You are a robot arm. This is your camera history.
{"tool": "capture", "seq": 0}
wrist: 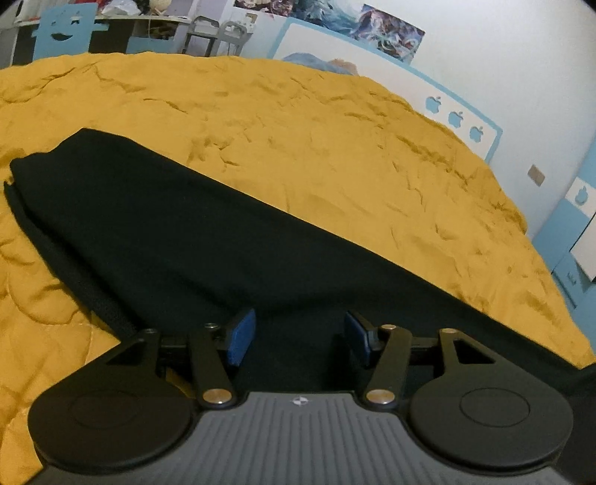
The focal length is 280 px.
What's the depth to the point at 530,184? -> Approx. 1.4 meters.
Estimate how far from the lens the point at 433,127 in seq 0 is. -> Approx. 1.1 meters.
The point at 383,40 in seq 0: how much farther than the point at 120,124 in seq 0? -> Approx. 1.0 meters.
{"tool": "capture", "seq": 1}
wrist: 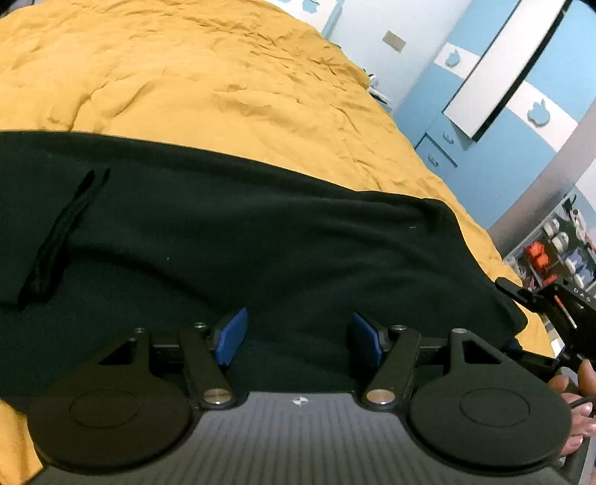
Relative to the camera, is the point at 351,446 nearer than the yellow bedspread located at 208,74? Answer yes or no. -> Yes.
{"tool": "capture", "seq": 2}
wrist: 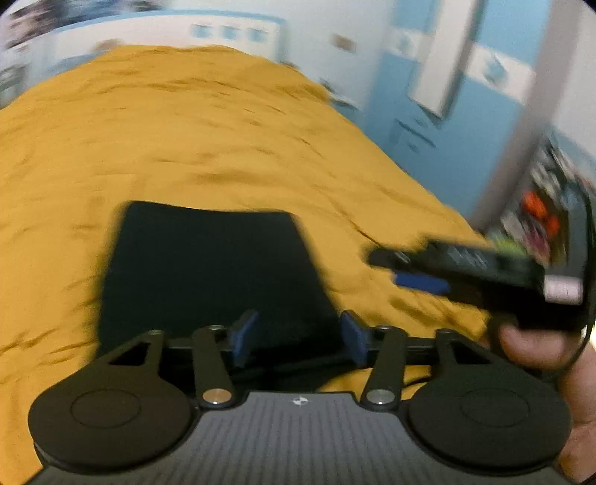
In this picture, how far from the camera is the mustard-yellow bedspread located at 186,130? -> Approx. 0.5 meters.
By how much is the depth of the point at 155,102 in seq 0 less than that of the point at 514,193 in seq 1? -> 0.7 meters.
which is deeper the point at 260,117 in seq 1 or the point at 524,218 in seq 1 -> The point at 524,218 in seq 1.
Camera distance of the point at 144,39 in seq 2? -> Approx. 1.1 meters.
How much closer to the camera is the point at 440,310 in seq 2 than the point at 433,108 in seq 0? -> 1.1 meters.
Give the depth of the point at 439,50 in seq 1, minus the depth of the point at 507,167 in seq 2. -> 0.3 meters.
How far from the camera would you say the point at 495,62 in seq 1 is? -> Approx. 1.0 meters.
